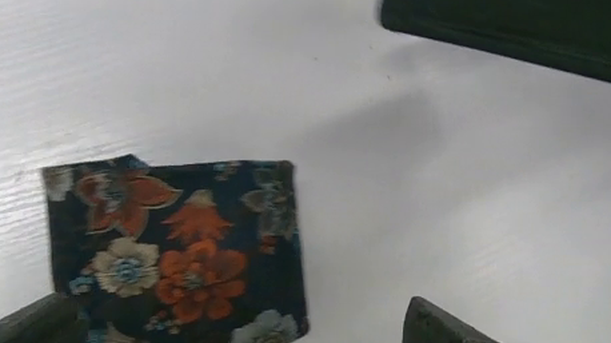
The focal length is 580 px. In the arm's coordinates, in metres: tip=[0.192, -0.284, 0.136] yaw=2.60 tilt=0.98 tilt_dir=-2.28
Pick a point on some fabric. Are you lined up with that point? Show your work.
Fabric: pixel (174, 236)
Going straight down, the gripper lands at: (210, 298)
Error right in the picture ~ -0.013 m
Error up in the picture ~ 0.021 m
Picture right, in the arm's axes = (cos(yaw), sin(yaw)) = (cos(2.60), sin(2.60)) = (-0.857, 0.516)
Picture up, in the arm's axes = (-sin(yaw), cos(yaw)) = (-0.516, -0.857)
Move = error right * picture right + error up * picture up = -0.013 * (-0.857, 0.516) + 0.021 * (-0.516, -0.857) = (0.000, -0.025) m
New position = tip + move = (0.192, -0.284) + (0.000, -0.025) = (0.192, -0.309) m
Distance to move = sqrt(0.000**2 + (-0.025)**2) = 0.025 m
Lined up (within 0.02 m)? 0.025 >= 0.02, so no
